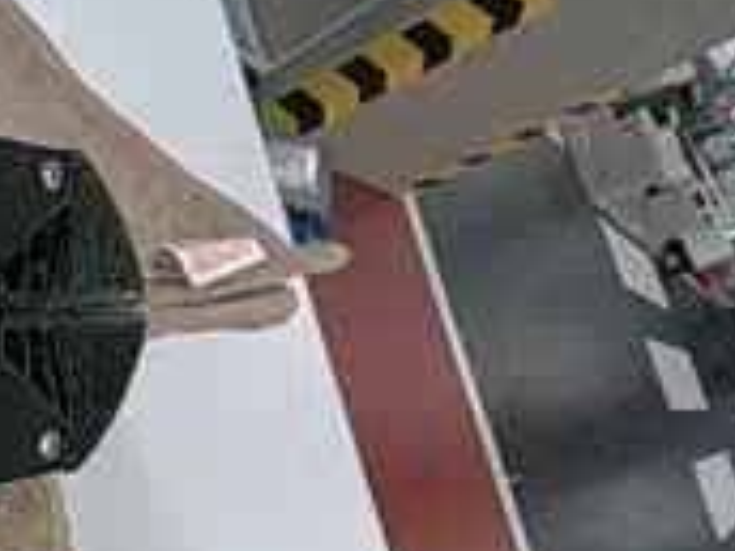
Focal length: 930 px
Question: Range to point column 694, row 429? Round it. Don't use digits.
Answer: Six hundred seventy-six centimetres.

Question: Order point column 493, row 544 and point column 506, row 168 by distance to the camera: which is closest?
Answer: Point column 493, row 544.

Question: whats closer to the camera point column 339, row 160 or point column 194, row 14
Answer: Point column 194, row 14.

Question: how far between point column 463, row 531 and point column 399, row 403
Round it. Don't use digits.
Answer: Forty-three centimetres.

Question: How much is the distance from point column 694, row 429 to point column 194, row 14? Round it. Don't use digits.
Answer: Six hundred eighty-four centimetres.

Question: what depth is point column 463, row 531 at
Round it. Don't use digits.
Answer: Two hundred seventy centimetres.

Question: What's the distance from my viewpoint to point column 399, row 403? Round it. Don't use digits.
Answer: Two hundred sixty-eight centimetres.

